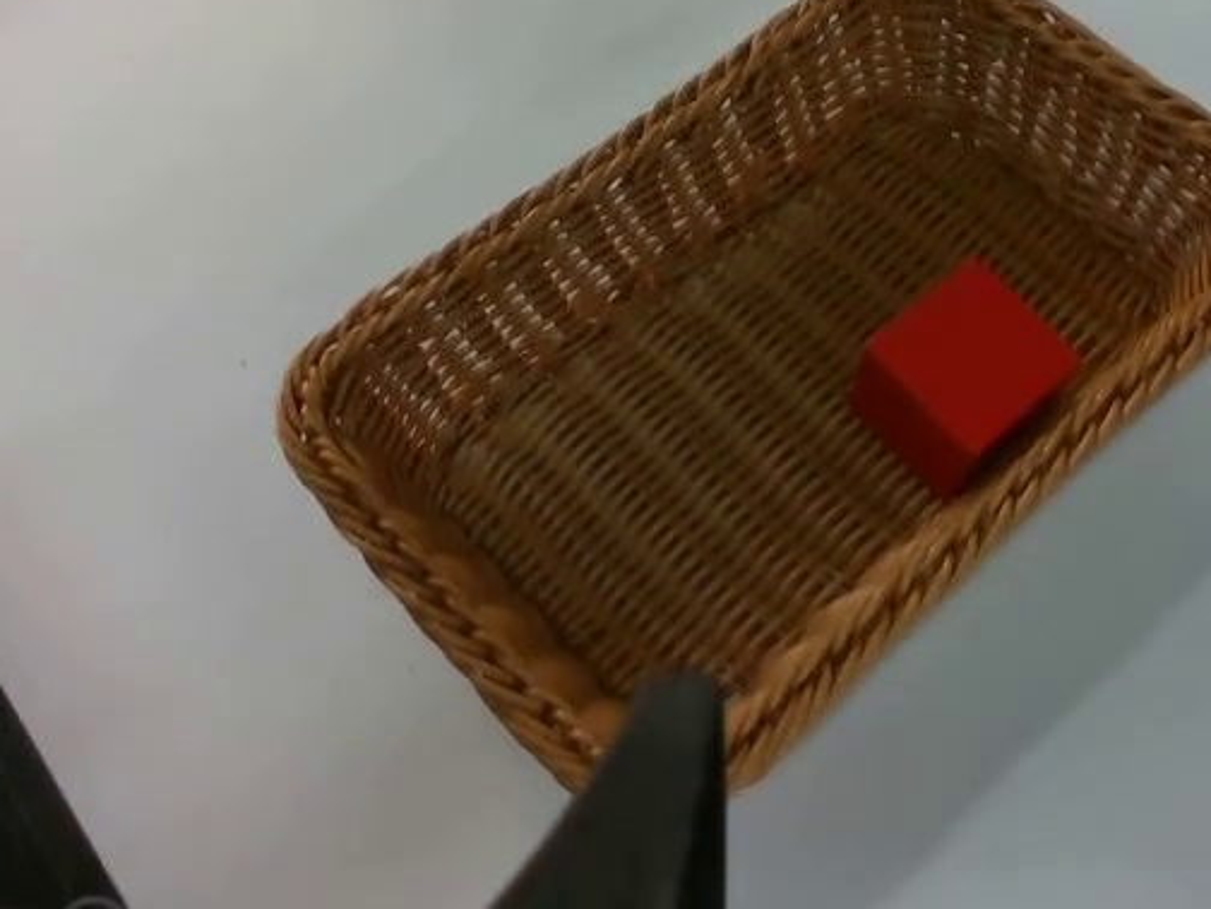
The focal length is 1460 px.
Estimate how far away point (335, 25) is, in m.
0.593
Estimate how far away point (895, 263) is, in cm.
52.0
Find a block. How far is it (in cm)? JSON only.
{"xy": [967, 361], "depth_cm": 43.9}
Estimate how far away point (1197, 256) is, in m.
0.494
